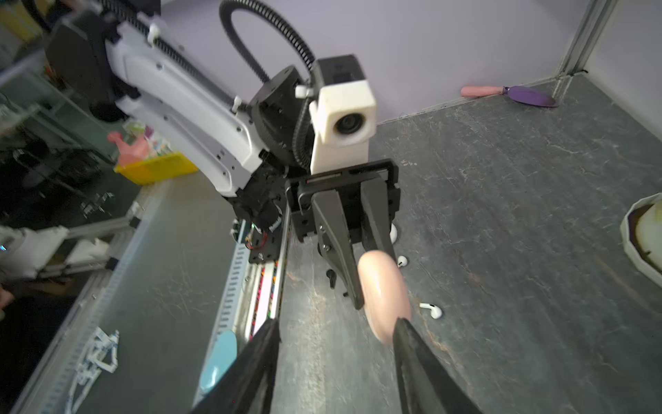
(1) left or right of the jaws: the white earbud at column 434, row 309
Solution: right
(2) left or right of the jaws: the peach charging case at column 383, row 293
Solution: right
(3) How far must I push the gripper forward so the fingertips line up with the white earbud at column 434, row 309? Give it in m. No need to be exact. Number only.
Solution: 0.18
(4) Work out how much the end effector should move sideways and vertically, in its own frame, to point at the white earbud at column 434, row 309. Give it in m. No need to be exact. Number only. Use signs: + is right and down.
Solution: [0.16, 0.21]
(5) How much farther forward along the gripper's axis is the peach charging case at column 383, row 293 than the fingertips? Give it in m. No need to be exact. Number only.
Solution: 0.03
